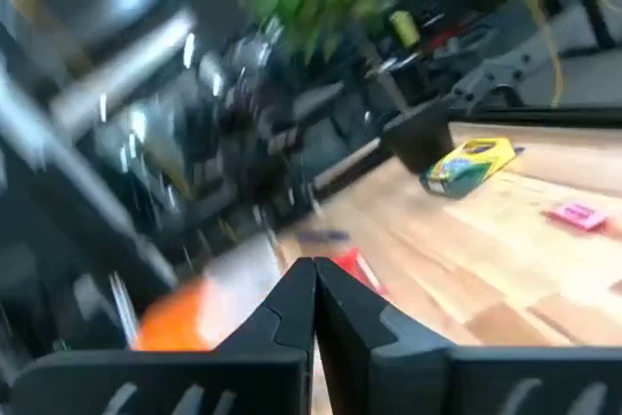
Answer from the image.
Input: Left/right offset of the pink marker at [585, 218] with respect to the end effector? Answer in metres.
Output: 0.259 metres to the right
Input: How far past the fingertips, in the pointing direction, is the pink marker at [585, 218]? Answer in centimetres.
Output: 21.0 centimetres
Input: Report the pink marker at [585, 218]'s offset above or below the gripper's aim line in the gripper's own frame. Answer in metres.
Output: 0.069 metres down
